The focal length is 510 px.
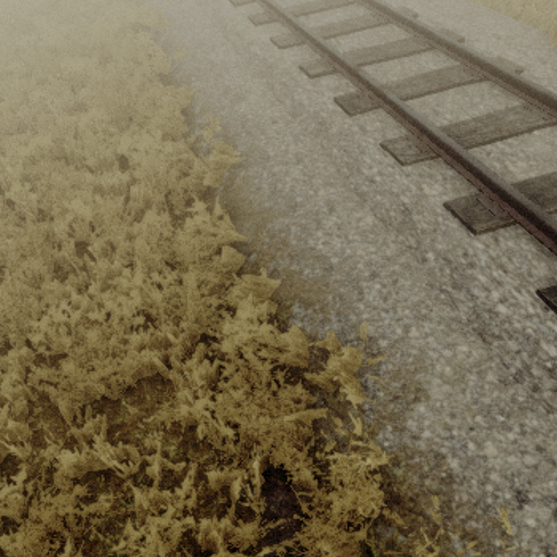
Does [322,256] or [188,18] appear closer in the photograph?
[322,256]

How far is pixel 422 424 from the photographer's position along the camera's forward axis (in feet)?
13.1

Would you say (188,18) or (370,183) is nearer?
(370,183)

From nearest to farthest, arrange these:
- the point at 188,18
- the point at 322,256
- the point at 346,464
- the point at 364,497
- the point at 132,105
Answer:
the point at 364,497
the point at 346,464
the point at 322,256
the point at 132,105
the point at 188,18

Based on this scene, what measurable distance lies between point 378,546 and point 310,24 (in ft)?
26.4

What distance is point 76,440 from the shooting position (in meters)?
4.39

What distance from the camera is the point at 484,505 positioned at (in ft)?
11.9

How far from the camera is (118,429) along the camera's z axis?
447 centimetres

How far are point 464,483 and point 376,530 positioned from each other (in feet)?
2.19

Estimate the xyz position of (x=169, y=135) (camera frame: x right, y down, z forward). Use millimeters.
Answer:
(-1683, -2183, 7364)

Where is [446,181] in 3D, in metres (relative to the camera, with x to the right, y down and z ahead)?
(1.71, -1.05, 5.60)

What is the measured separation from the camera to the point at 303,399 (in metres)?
4.17

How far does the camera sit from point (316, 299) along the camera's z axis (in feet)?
16.0

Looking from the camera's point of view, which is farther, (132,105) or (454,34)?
(454,34)

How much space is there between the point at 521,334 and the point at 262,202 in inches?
111

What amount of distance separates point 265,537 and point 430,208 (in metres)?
3.33

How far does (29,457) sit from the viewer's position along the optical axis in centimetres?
428

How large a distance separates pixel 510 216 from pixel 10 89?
817cm

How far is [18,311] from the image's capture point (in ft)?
16.4

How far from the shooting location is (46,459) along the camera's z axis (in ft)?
14.0

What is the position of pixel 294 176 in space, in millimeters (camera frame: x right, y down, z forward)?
(152, -1222, 6002)

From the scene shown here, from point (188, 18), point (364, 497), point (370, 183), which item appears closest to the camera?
point (364, 497)

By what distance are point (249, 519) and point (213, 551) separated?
34 centimetres
